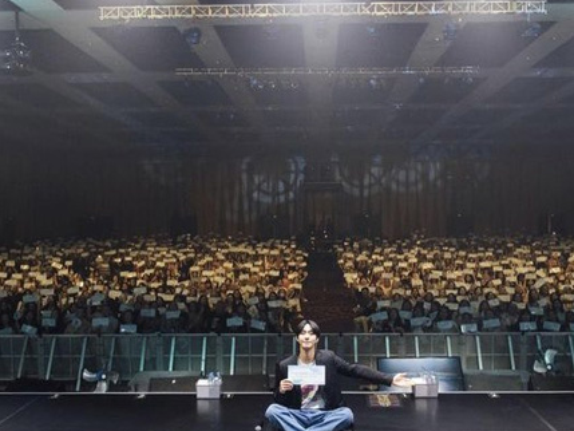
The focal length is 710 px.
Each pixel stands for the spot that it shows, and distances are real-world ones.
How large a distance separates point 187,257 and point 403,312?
11.9 meters

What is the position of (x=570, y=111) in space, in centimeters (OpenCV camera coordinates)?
(1059, -387, 2630)

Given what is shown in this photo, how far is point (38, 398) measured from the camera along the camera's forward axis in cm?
891

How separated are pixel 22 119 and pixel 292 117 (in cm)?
1035

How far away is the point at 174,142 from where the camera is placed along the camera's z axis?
3700 centimetres

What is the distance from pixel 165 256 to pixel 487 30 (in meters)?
13.9

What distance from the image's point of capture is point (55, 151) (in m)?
37.9

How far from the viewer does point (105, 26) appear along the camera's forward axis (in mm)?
14421

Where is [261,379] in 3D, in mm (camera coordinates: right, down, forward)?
(-360, 2330, 10110)

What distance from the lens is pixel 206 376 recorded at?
927 centimetres

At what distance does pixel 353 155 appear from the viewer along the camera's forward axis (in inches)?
1567

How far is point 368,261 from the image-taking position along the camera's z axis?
22.4 meters

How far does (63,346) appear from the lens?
11626mm

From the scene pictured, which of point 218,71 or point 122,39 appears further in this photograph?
point 218,71

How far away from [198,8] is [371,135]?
22034 millimetres

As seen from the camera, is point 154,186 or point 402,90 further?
point 154,186

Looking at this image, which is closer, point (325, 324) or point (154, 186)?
point (325, 324)

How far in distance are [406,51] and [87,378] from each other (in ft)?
35.3

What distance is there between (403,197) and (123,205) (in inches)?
617

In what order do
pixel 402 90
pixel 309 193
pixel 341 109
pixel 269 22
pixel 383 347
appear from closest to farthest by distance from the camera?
pixel 383 347 → pixel 269 22 → pixel 402 90 → pixel 341 109 → pixel 309 193

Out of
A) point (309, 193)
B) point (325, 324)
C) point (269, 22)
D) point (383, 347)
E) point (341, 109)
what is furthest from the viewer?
point (309, 193)

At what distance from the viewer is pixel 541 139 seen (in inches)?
1368

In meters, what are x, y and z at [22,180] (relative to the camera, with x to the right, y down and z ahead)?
(-12.94, -1.73, 35.35)
